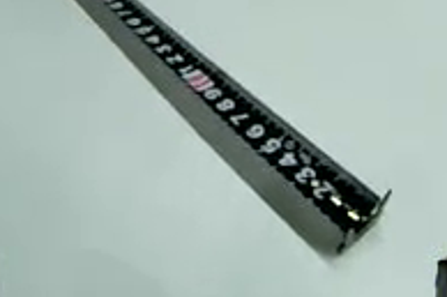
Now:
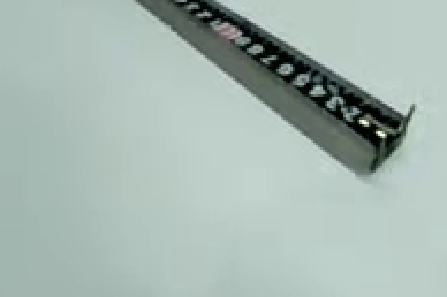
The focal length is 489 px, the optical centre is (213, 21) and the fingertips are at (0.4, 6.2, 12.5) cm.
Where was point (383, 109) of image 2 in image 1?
[357, 187]
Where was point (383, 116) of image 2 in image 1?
[357, 195]
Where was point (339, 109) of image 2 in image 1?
[310, 183]
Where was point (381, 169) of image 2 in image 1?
[348, 252]
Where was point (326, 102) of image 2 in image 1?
[295, 174]
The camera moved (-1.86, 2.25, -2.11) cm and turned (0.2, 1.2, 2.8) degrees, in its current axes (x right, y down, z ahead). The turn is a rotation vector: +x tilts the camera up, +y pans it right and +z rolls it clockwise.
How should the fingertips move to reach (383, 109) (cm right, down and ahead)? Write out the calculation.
Same point in image 1: (357, 187)
Lens distortion: too large to triangulate
Estimated depth: about 19.4 cm
Right of the camera: about 7.1 cm
Down from the camera: about 3.7 cm
From the fingertips = (right, down, depth) - fingertips = (7.1, 3.7, 19.4) - (0.4, 6.2, 12.5) = (6.7, -2.5, 6.9) cm
Is that point where the fingertips would close? no
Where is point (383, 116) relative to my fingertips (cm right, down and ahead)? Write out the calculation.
Same point in image 1: (357, 195)
Lens distortion: too large to triangulate
Estimated depth: about 19.1 cm
Right of the camera: about 7.0 cm
Down from the camera: about 3.9 cm
From the fingertips = (right, down, depth) - fingertips = (7.0, 3.9, 19.1) - (0.4, 6.2, 12.5) = (6.6, -2.3, 6.6) cm
Is that point where the fingertips would close? no
